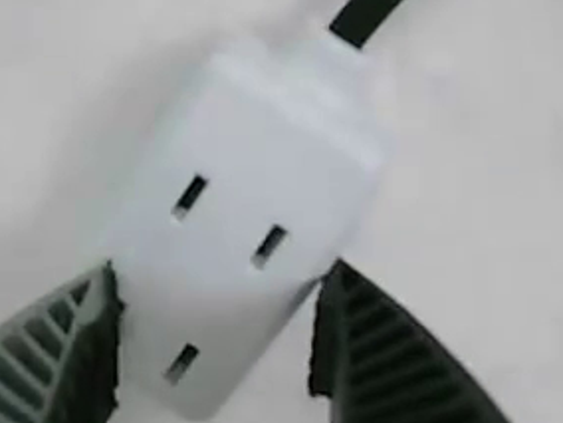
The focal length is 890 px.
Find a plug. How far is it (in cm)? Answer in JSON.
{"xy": [252, 185], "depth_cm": 12.3}
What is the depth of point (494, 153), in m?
0.132
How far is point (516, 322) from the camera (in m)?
0.141
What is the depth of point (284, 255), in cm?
12.5
